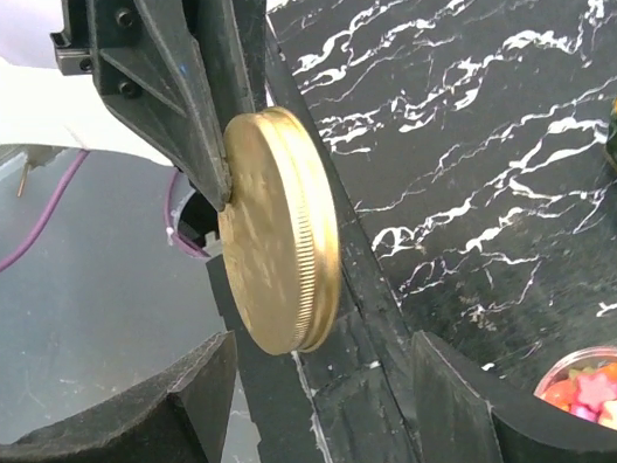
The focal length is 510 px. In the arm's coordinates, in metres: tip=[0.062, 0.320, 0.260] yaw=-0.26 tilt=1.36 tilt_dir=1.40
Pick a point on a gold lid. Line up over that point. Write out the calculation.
Gold lid: at (278, 230)
Going straight down, the gripper lands at: (457, 451)
Gap right in the picture ≈ -0.008 m
Gap up in the picture ≈ 0.032 m
Picture right, in the arm's axes = (cos(yaw), sin(yaw)) = (cos(-0.26), sin(-0.26)) = (0.966, -0.257)
Picture up, in the arm's axes = (-sin(yaw), cos(yaw)) = (0.257, 0.966)
Move = gap right × picture right + gap up × picture up = -0.008 × (0.966, -0.257) + 0.032 × (0.257, 0.966) = (0.000, 0.033) m
Goal = tip + move = (0.062, 0.320) + (0.000, 0.033) = (0.062, 0.353) m
Length of the move = √(0.000² + 0.033²) = 0.033 m
Lined up before moving (within 0.02 m)? 0.033 ≥ 0.02, so no
